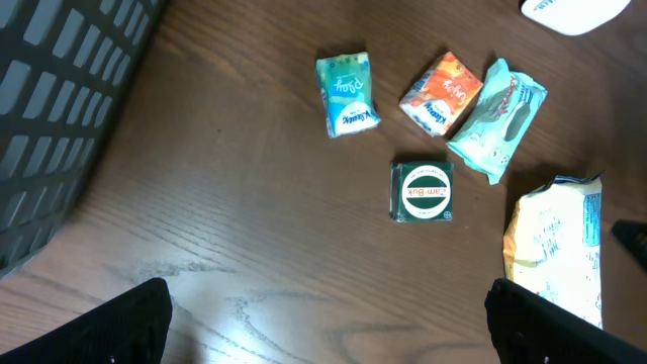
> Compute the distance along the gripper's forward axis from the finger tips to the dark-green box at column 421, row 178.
0.237 m
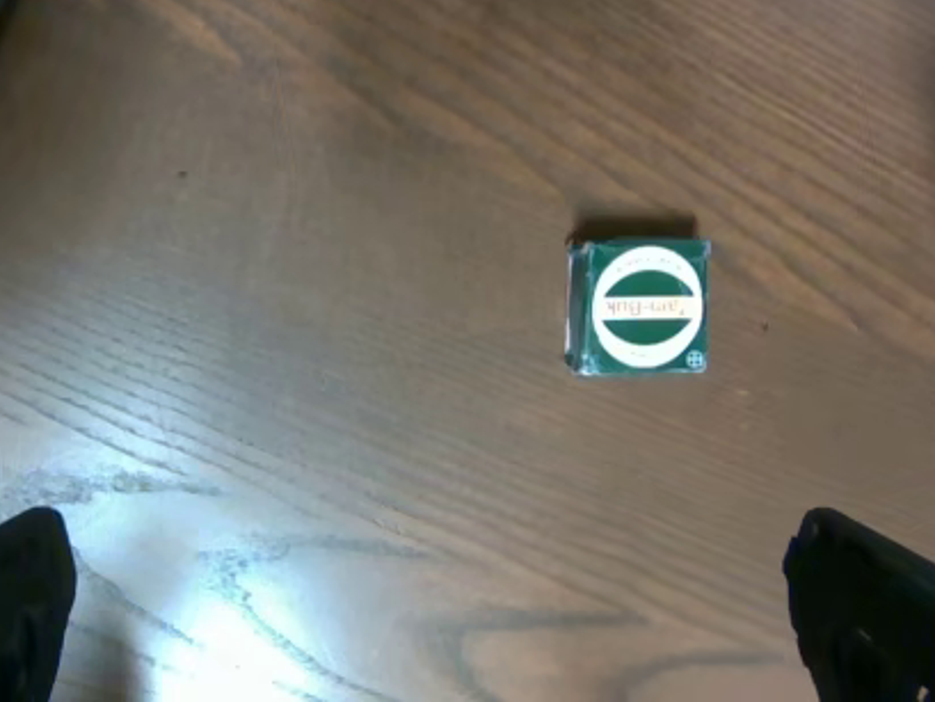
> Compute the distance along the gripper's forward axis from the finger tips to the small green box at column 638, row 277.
0.240 m
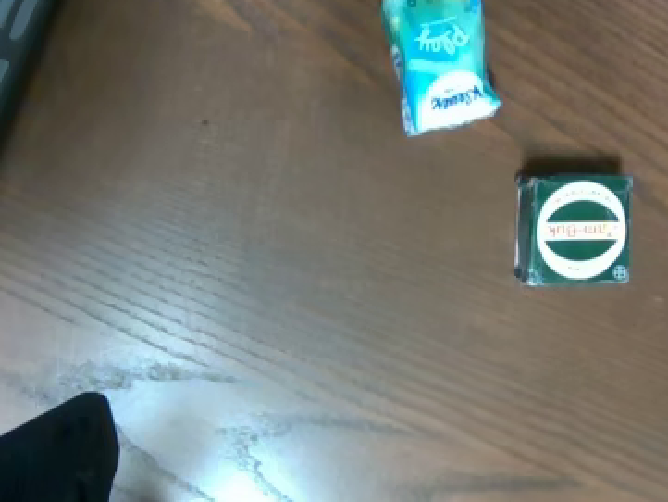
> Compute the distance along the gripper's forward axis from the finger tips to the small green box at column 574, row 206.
0.240 m
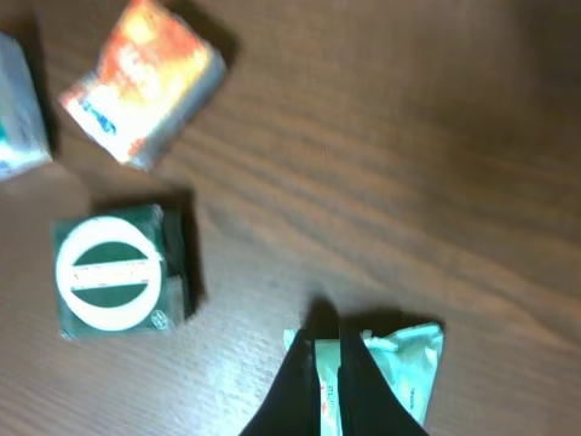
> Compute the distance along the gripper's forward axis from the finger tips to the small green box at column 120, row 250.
0.100 m
